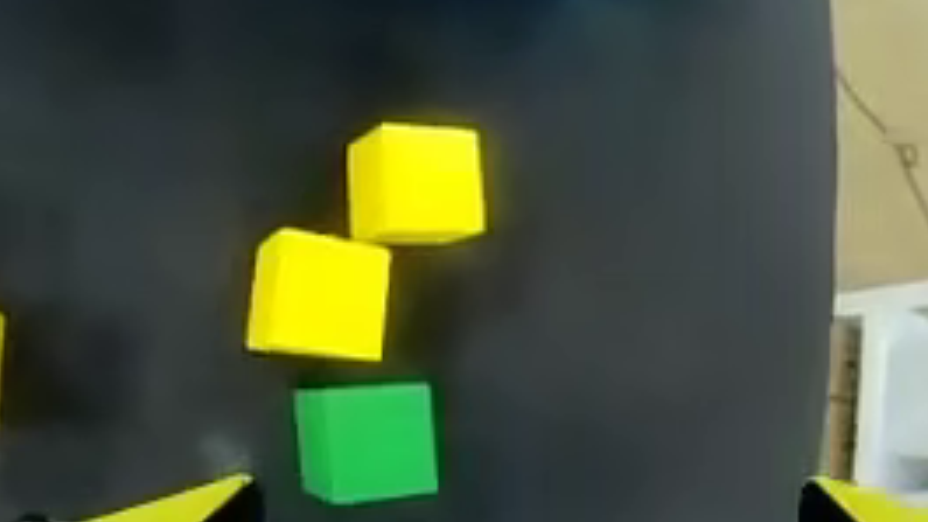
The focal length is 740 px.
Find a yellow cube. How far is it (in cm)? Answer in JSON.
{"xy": [414, 176], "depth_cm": 19.7}
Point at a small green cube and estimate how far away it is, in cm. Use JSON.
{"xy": [362, 432], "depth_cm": 17.8}
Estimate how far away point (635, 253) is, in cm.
26.5
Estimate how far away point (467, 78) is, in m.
0.239
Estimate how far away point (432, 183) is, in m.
0.199
